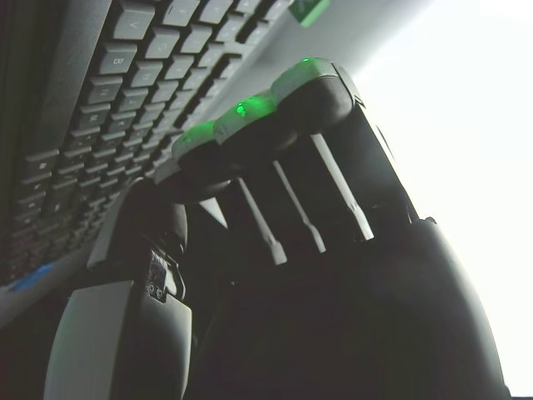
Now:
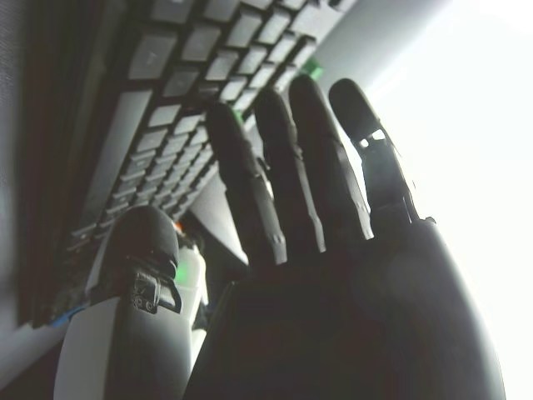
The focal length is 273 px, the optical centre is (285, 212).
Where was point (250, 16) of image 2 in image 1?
out of view
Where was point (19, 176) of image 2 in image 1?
out of view
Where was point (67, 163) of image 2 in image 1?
[16, 36]
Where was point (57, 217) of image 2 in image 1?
[6, 130]
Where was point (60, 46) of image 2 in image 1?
out of view
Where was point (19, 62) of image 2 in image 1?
out of view
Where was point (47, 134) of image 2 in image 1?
out of view
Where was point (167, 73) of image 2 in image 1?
out of view
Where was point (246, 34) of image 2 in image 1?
out of view
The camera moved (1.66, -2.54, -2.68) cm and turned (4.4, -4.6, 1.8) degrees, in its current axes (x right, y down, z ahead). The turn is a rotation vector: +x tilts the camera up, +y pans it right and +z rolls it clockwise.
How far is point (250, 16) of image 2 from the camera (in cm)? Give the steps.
Match in image 1: out of view, so can't triangulate
Estimated depth: about 11.0 cm
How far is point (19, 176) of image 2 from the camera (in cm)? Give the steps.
Match in image 1: out of view, so can't triangulate
Estimated depth: about 12.3 cm
